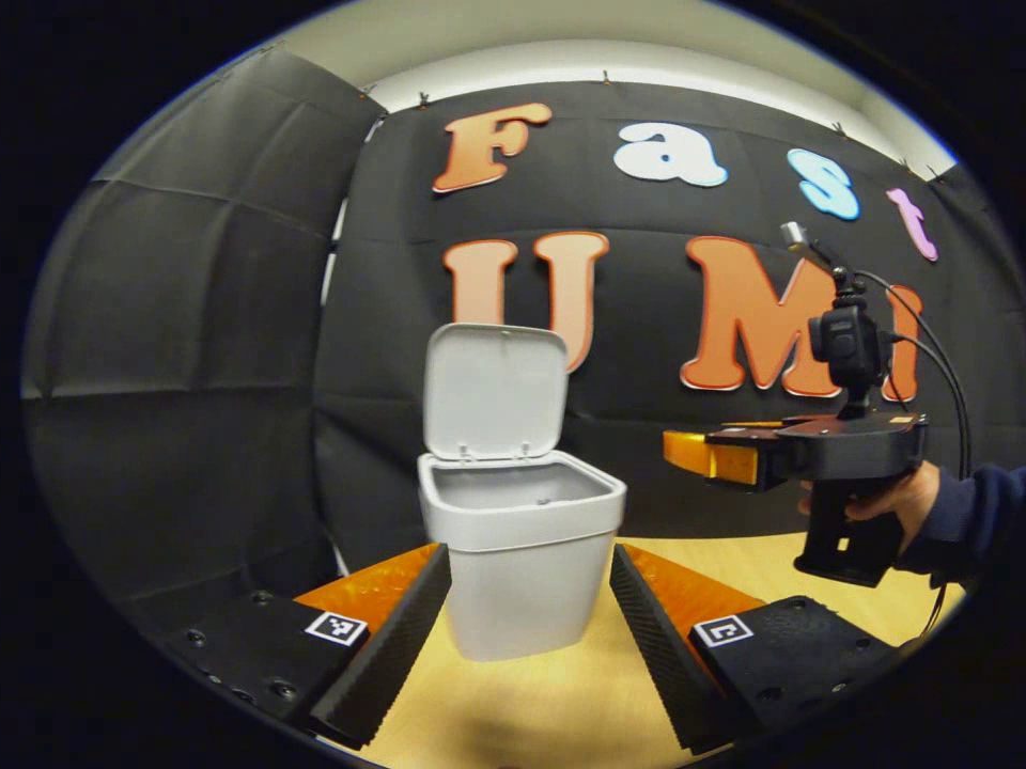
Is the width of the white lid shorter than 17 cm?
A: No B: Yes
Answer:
A
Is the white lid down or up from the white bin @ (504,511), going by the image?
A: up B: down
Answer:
A
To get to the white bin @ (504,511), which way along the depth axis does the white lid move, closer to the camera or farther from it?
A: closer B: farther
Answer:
A
